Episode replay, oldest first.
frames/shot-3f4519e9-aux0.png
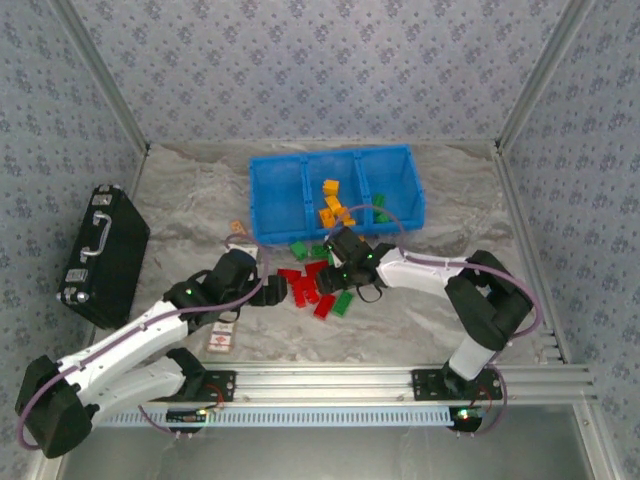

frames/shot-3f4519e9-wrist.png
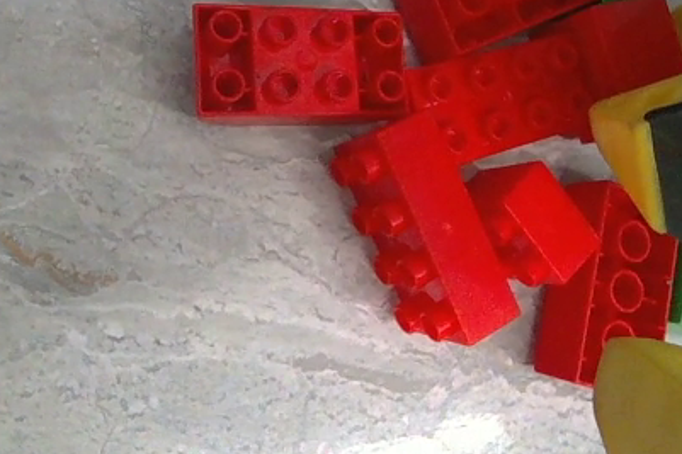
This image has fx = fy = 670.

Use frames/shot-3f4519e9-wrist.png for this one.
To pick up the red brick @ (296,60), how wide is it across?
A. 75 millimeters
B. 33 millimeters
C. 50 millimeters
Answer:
B
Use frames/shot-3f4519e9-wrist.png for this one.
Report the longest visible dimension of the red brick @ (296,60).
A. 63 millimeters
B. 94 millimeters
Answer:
A
